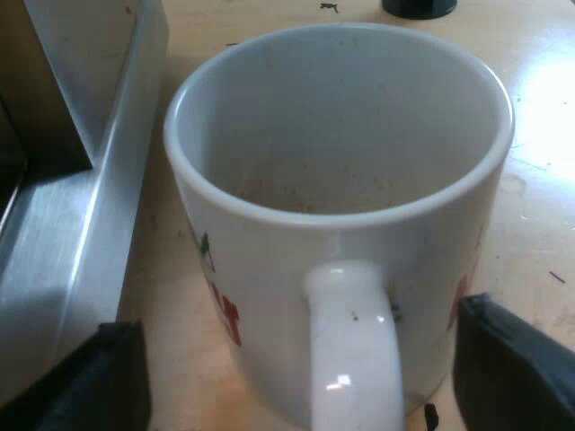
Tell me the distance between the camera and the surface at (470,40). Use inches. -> Approximately 13.3 inches.
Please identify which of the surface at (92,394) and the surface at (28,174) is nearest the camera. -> The surface at (92,394).
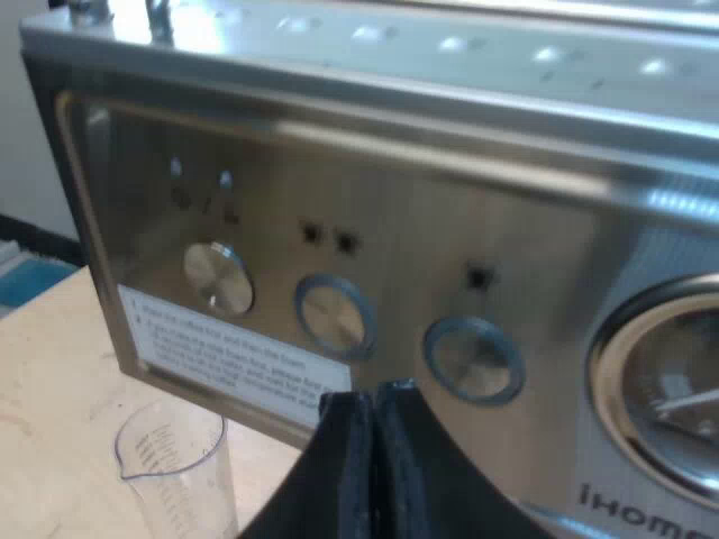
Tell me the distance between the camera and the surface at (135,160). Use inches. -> Approximately 5.9 inches.
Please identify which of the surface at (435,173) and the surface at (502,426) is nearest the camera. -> The surface at (435,173).
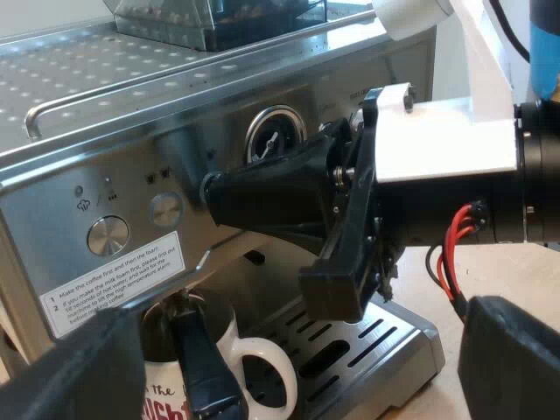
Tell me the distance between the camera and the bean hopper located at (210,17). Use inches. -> Approximately 12.4 inches.
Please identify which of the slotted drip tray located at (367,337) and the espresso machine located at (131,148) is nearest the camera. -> The espresso machine.
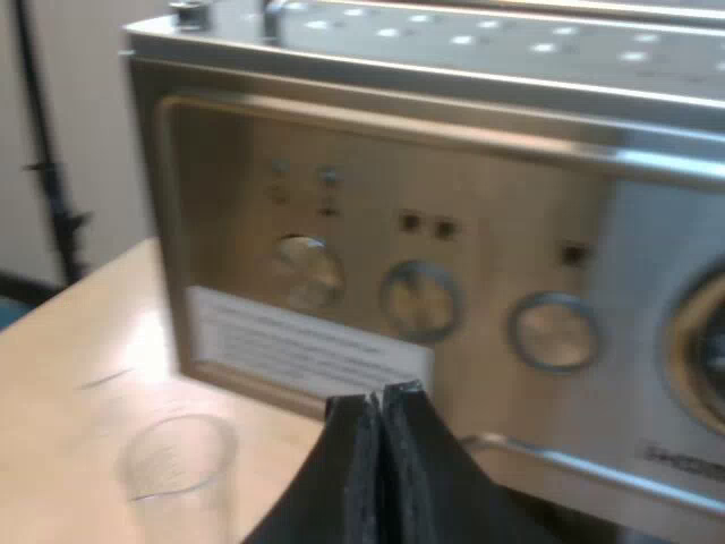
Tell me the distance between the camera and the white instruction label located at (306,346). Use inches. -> Approximately 7.1 inches.
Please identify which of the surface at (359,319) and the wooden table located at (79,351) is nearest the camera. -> The surface at (359,319).
